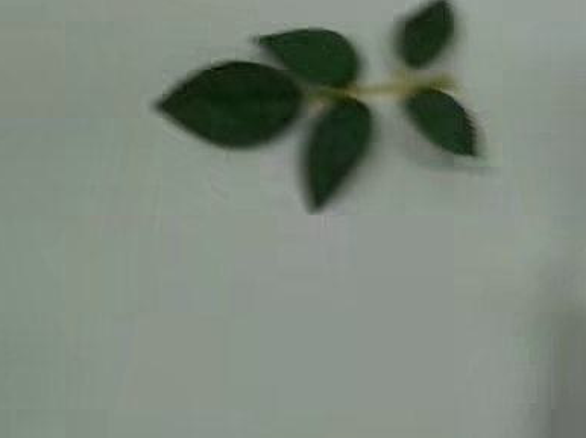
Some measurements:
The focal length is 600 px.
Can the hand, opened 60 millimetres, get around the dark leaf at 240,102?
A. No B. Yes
B.
